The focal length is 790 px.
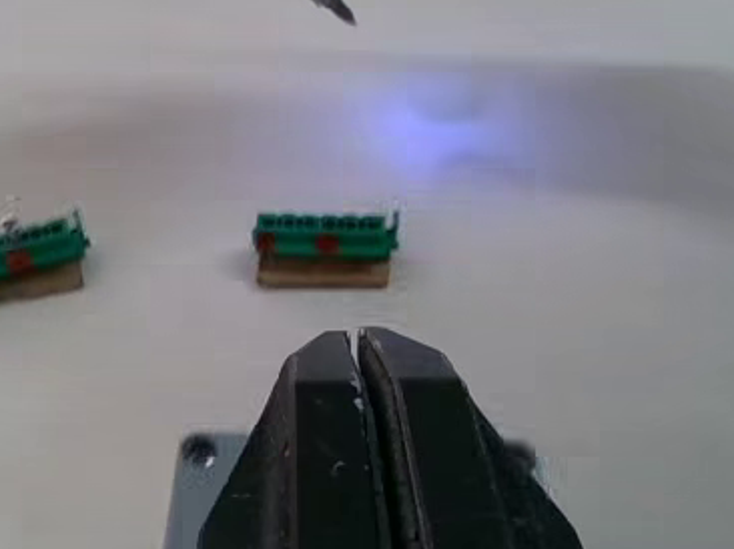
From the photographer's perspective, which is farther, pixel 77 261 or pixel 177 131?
pixel 177 131

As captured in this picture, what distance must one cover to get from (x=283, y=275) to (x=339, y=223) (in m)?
0.026

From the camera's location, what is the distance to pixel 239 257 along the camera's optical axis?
0.898ft

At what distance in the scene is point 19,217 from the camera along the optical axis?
0.278 meters

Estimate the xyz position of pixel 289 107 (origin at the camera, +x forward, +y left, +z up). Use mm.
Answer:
(328, 33, 70)

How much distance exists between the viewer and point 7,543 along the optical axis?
7.92 inches

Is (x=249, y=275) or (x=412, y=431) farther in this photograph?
(x=249, y=275)

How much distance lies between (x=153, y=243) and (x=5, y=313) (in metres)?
0.056

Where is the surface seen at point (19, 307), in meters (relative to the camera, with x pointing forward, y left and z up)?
(0.252, 0.116, -0.011)

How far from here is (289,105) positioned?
1.079 feet

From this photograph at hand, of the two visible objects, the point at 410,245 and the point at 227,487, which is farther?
the point at 410,245

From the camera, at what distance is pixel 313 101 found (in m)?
0.331

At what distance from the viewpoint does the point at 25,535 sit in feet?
0.667

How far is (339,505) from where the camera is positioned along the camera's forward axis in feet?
0.212

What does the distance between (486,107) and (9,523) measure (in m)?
0.242

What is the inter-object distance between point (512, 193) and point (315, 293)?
0.090 m

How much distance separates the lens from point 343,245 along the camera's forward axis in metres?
0.265

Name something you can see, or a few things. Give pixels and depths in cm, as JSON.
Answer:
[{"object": "flat grey lid", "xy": [189, 465], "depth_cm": 16.2}]
